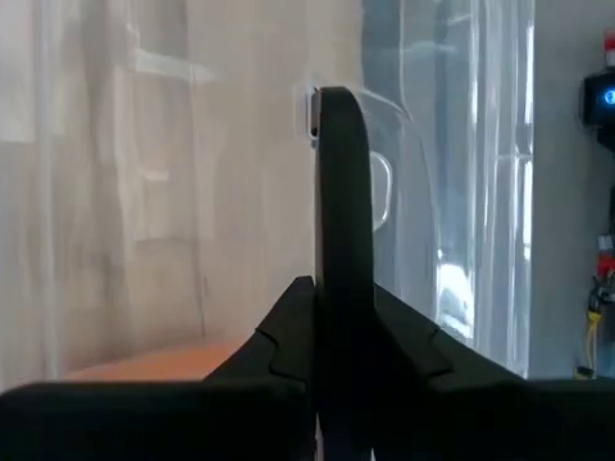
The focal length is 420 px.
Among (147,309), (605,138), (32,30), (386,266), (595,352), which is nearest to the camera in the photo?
(32,30)

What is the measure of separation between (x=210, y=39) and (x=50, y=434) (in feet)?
0.844

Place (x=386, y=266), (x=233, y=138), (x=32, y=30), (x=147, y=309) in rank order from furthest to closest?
(x=386, y=266), (x=233, y=138), (x=147, y=309), (x=32, y=30)

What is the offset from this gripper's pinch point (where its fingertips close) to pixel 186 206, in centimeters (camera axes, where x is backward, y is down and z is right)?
(-13.8, -3.2, -7.8)

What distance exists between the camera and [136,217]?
0.231m

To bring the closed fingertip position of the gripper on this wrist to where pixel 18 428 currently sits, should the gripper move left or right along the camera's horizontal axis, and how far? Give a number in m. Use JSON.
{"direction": "left", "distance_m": 0.029}

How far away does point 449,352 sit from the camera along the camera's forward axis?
0.220 feet

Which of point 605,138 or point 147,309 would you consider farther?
point 605,138

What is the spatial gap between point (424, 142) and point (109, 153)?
0.259 m

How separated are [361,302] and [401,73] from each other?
12.23 inches

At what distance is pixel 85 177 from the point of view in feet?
0.704

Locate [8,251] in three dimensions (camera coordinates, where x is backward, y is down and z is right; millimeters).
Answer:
(-197, 10, -148)

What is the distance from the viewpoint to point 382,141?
0.338 metres

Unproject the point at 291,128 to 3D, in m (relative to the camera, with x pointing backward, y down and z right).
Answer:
(-0.288, -0.071, -0.011)

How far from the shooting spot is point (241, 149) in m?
0.266

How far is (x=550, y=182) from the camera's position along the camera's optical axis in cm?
191.3

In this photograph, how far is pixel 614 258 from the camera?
83.25 inches

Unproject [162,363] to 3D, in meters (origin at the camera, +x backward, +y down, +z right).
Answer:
(-0.244, 0.079, -0.087)

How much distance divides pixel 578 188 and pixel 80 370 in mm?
2353

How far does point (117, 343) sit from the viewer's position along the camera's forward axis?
9.01 inches

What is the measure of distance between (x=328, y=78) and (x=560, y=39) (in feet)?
6.915

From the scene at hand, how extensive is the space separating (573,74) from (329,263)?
2.406 m

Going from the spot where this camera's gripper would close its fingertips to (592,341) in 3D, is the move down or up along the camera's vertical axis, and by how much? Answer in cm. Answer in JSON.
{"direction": "down", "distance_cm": 49.9}

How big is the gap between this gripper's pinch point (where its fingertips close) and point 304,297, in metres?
0.022

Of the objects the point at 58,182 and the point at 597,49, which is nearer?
the point at 58,182

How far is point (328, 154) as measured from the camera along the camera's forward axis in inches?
3.26

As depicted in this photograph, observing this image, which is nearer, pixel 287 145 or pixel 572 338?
pixel 287 145
